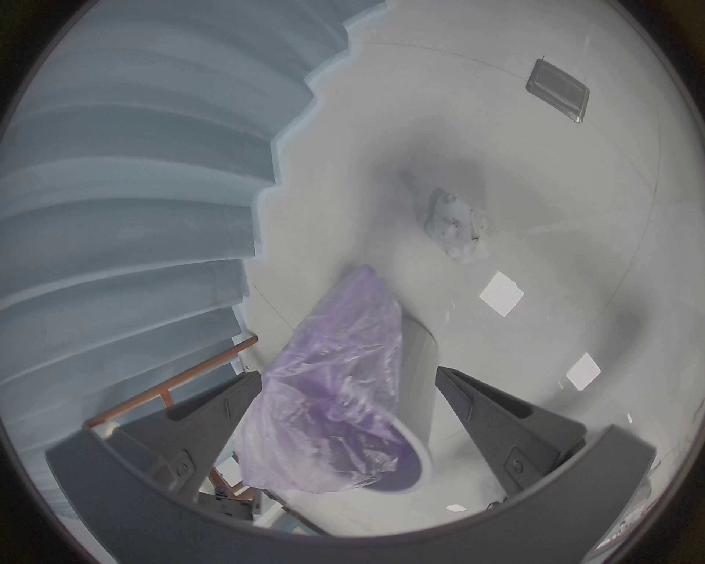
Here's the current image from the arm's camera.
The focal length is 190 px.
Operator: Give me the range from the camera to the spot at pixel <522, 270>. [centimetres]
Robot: about 24.7 cm
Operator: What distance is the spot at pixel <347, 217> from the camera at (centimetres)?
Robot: about 39.5 cm
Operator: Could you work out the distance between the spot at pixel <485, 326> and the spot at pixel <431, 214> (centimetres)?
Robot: about 22.3 cm
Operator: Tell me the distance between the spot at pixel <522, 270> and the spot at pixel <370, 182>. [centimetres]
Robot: about 32.2 cm
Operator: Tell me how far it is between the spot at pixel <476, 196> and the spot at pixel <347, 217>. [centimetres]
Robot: about 25.2 cm
